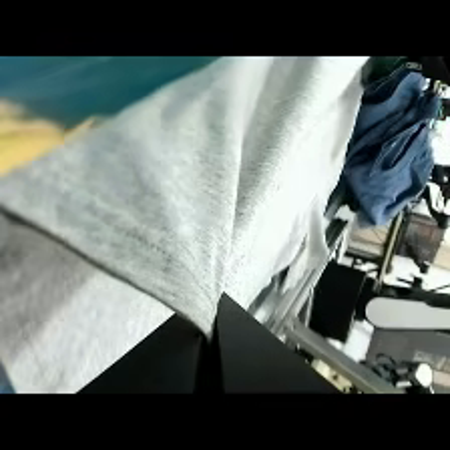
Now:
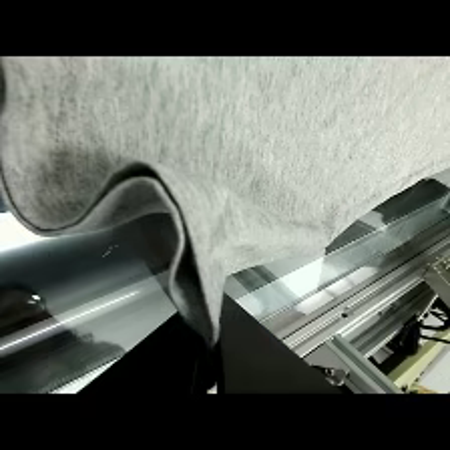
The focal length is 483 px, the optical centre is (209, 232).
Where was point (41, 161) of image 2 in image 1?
out of view
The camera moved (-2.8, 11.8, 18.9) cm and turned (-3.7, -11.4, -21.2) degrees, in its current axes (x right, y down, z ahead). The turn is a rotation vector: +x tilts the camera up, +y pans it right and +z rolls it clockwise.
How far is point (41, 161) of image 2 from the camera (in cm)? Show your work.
In image 1: out of view, so can't triangulate
Depth ≈ 12.4 cm
